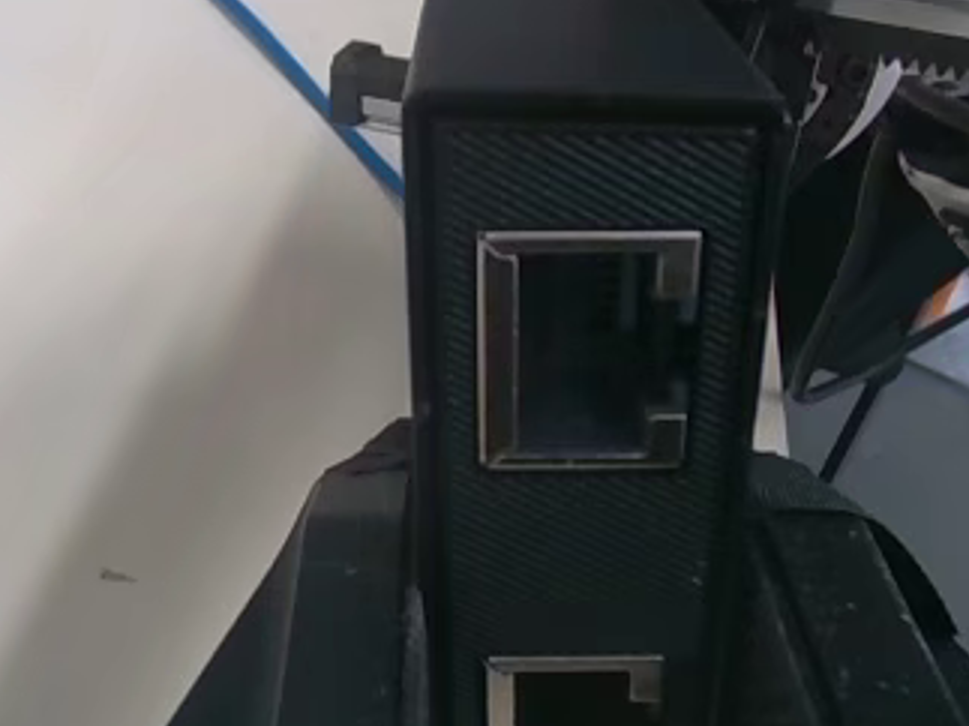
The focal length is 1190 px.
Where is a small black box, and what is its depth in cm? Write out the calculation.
Pixel: (592, 382)
Edges: (415, 417), (751, 417)
Span in pixels = 751 − 415 = 336 px
Actual span ≈ 2.1 cm
Depth = focal length × actual span ÷ span in pixels = 1190 × 2.1 ÷ 336 = 7.4 cm
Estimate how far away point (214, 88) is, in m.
0.368
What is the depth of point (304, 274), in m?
0.318
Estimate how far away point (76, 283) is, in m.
0.270
